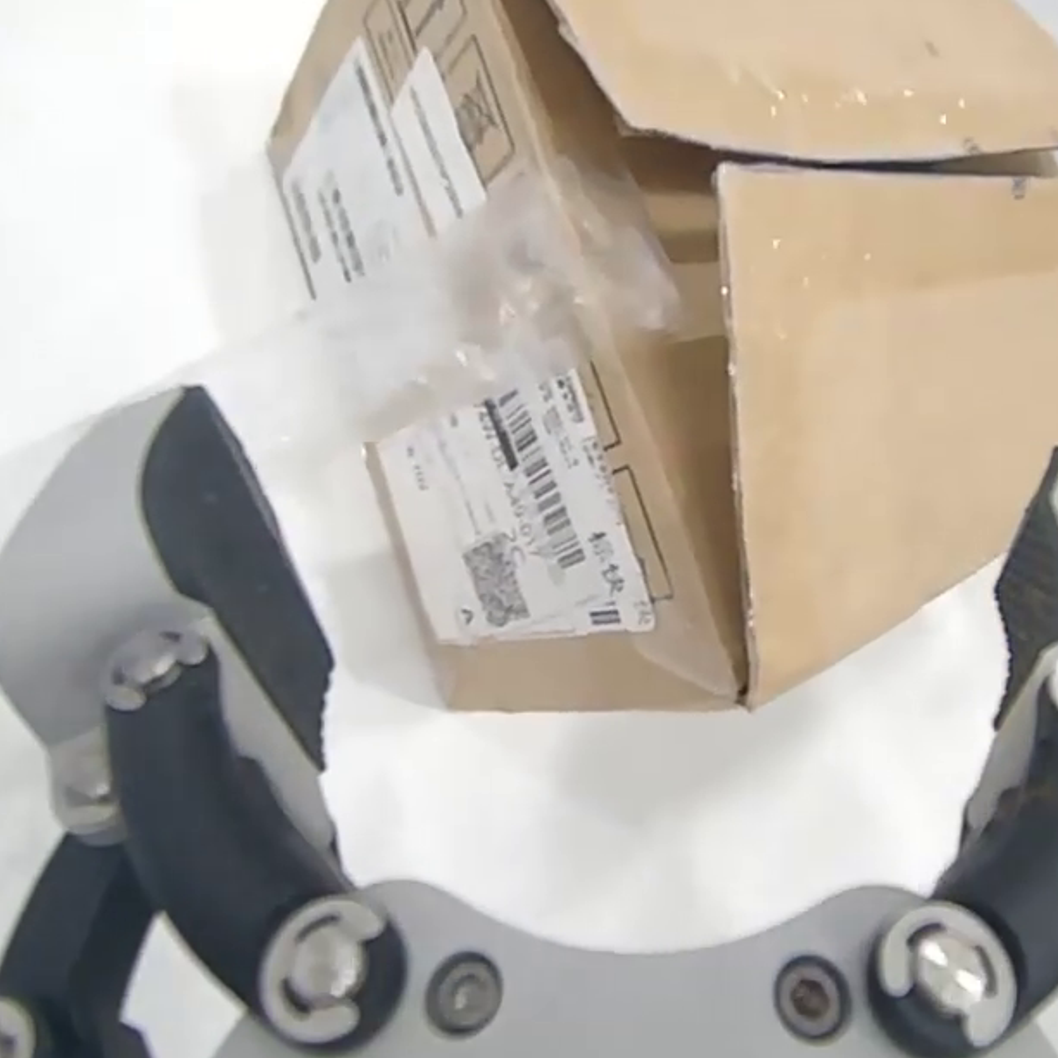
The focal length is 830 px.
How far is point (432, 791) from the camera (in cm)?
29.8
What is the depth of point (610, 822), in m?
0.34
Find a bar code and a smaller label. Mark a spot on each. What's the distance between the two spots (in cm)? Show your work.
Bar code: pixel (518, 423), depth ~ 21.9 cm
Smaller label: pixel (503, 499), depth ~ 23.4 cm
Difference in the image plane ~ 2.3 cm
Depth difference = 23.4 - 21.9 = 1.5 cm
Distance = sqrt(difference in the image plane**2 + depth difference**2) = sqrt(2.3**2 + 1.5**2) = 2.7 cm
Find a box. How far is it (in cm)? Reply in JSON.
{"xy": [825, 119], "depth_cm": 22.2}
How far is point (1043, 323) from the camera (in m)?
0.28
